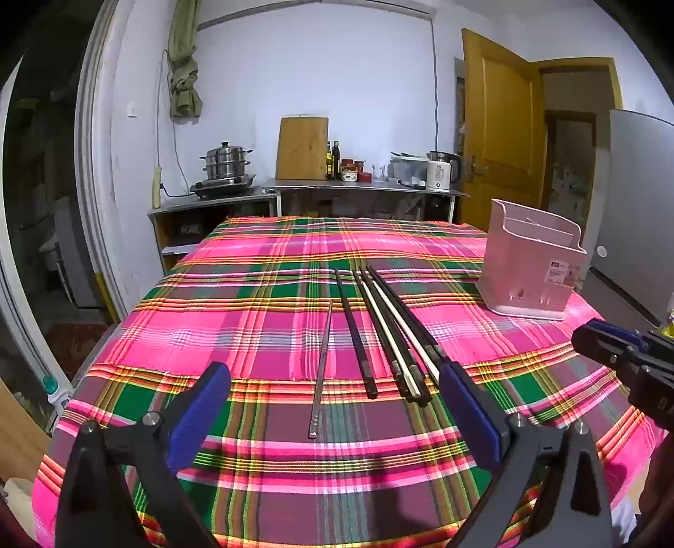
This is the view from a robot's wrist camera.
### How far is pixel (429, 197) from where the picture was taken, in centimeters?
Somewhere near 167.3 centimeters.

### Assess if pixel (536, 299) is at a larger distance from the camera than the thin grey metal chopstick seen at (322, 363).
yes

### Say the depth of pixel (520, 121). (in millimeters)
The camera is 1178 millimeters from pixel (520, 121).

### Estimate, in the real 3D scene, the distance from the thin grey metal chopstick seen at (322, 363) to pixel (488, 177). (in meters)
That's roughly 1.743 meters.

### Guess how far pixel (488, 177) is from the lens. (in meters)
About 1.375 meters.

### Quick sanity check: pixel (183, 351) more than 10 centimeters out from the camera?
yes

